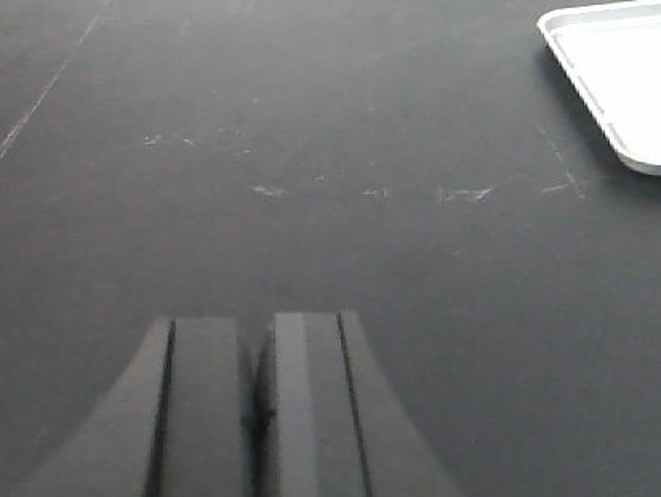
**Question:** What's the 3D distance point [340, 385] to point [397, 436]? A rough figure will do. Write numbers in words.
**Answer:** one centimetre

**Question:** Taking 6 centimetres as the threshold, is point [397, 436] beyond it from the camera? Write 1 for yes and 0 for no.
**Answer:** 1

**Question:** Of point [482, 68] and point [90, 481], which lies nearer to the camera?
**Answer:** point [90, 481]

**Question:** which is nearer, point [623, 29] or point [340, 385]
**Answer:** point [340, 385]

**Question:** Report the depth value at point [215, 282]. A rough figure will do. Write numbers in words.
**Answer:** thirty-one centimetres

